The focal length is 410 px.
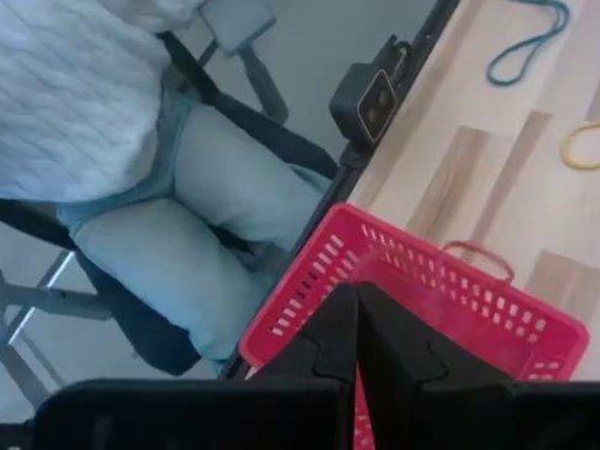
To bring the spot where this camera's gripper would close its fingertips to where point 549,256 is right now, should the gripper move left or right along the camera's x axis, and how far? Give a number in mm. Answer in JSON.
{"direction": "right", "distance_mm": 143}

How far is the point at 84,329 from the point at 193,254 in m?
1.12

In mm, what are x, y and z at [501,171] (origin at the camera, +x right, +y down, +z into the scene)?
(144, -38, 282)

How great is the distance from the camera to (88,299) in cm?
82.0

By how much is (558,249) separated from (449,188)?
8.2cm

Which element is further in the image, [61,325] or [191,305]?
[61,325]

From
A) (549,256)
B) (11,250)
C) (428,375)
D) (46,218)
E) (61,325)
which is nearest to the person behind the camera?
(428,375)

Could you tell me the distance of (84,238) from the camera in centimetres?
75.1

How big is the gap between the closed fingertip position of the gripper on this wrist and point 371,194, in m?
0.22

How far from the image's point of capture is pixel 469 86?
12.64 inches

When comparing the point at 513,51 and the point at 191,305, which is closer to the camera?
the point at 513,51

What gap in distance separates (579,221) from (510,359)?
9.8cm

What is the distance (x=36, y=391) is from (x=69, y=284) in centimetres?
40.9

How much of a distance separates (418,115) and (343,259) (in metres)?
0.14

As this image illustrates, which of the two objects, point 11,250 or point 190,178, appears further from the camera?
point 11,250

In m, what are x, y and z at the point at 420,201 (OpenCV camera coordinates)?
(0.090, -0.017, 0.299)

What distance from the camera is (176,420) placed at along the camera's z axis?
0.04 meters

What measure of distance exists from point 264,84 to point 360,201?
24.52 inches

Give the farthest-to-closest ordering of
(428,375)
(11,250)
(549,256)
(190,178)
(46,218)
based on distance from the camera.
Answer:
(11,250) > (46,218) > (190,178) > (549,256) > (428,375)

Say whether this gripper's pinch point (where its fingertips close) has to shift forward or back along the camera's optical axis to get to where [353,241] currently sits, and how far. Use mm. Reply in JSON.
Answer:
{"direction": "forward", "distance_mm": 185}

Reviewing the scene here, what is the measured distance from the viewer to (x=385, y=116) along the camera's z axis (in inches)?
12.50

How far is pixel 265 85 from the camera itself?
2.842 ft

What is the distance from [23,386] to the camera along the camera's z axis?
5.104 feet

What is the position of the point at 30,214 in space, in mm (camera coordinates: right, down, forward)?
(-510, -20, 786)

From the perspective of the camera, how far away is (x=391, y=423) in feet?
0.23

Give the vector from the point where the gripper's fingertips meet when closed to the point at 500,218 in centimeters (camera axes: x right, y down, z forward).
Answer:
(12.2, -2.4, 16.2)

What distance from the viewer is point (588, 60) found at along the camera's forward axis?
0.29 m
